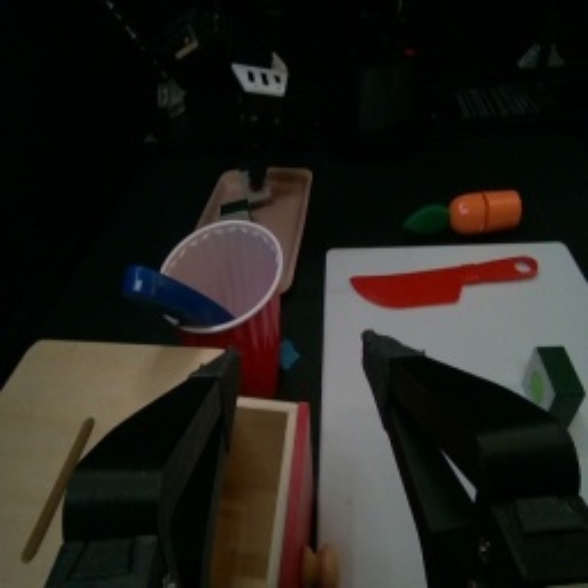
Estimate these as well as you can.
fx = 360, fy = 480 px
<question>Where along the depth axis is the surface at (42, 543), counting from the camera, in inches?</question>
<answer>I'd estimate 6.4 in.</answer>
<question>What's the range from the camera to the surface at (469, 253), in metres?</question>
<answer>About 0.375 m from the camera.</answer>
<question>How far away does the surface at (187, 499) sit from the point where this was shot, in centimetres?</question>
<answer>It's about 10.7 cm away.</answer>
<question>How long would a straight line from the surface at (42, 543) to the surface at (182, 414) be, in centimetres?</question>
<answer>Roughly 12.8 cm in a straight line.</answer>
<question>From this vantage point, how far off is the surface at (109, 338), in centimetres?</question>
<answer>It's 36.8 cm away.</answer>
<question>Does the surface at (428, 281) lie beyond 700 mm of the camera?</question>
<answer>No</answer>
